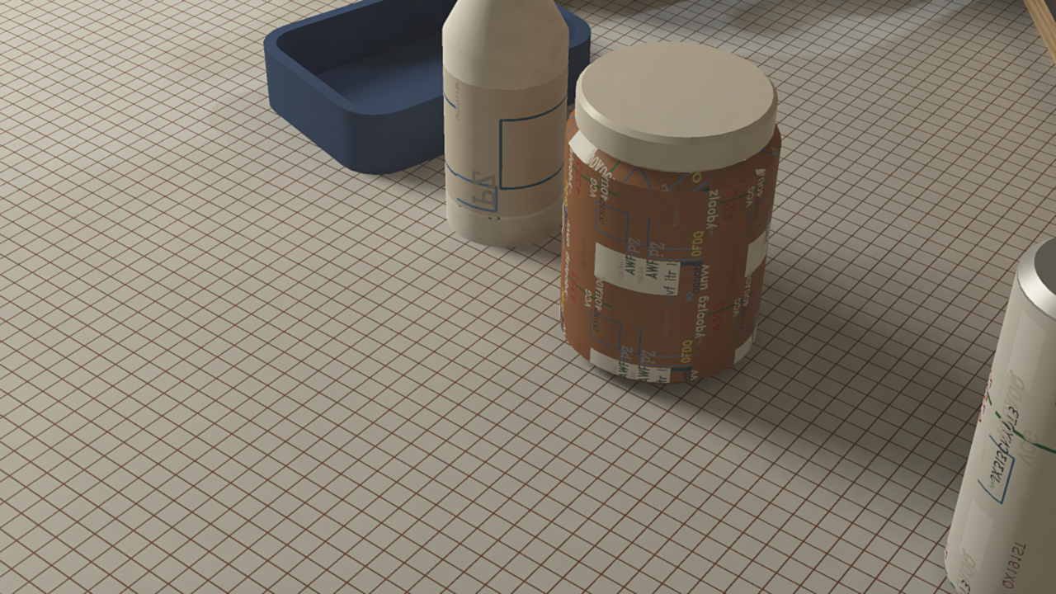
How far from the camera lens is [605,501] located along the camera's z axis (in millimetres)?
569

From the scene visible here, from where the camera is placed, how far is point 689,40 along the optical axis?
857 mm

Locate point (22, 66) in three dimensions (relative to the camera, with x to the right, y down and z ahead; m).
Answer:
(-0.270, -0.123, 0.823)

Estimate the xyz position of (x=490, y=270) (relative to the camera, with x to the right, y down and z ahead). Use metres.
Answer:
(-0.017, -0.012, 0.683)

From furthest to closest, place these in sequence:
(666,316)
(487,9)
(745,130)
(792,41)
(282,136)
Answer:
(792,41), (282,136), (487,9), (666,316), (745,130)

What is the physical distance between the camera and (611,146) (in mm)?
563

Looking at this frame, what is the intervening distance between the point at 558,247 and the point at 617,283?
0.360 feet

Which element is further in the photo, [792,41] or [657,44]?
[792,41]

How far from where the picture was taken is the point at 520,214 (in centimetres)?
68.7

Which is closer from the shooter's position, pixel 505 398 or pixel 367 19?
pixel 505 398

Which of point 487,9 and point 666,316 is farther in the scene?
point 487,9

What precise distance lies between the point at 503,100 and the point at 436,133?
0.341 ft

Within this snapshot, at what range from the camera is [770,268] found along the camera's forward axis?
2.254 feet

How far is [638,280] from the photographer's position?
58.6 centimetres

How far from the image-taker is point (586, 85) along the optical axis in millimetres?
580

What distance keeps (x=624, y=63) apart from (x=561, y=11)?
224mm

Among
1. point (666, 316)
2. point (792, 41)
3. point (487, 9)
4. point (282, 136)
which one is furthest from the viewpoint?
point (792, 41)

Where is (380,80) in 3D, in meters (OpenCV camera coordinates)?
(-0.078, -0.114, 0.810)

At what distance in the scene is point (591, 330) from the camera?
2.014 feet

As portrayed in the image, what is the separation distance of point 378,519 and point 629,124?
0.558 ft

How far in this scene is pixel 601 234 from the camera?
1.914ft

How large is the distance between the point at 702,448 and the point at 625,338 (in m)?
0.052

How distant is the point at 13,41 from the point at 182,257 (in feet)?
0.779
